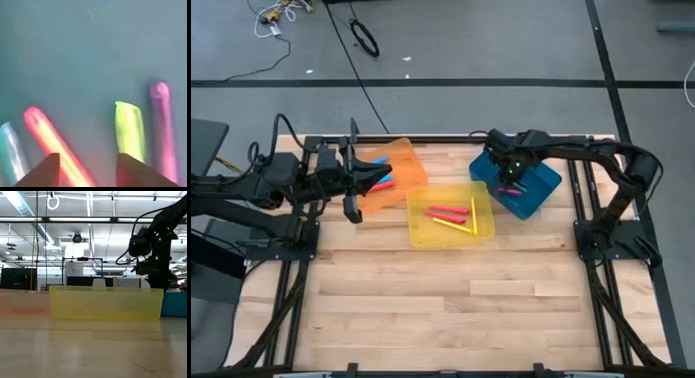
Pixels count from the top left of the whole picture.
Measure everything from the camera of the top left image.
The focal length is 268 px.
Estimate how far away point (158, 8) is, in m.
0.140
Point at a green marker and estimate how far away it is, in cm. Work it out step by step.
Pixel: (129, 130)
Edge pixels: (115, 133), (144, 131)
Size in pixels = sqrt((144 - 115)^2 + (133 - 131)^2) = 29 px
Actual size: about 1.6 cm
Distance = focal length * actual size / size in pixels = 268 * 1.6 / 29 = 14.8 cm
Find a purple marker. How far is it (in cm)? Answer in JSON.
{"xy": [162, 134], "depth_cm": 14.8}
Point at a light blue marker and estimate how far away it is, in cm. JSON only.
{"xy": [9, 152], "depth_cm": 14.9}
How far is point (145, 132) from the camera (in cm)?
15.2
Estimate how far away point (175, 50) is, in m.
0.144
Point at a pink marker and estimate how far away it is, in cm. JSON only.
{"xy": [72, 175], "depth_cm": 15.4}
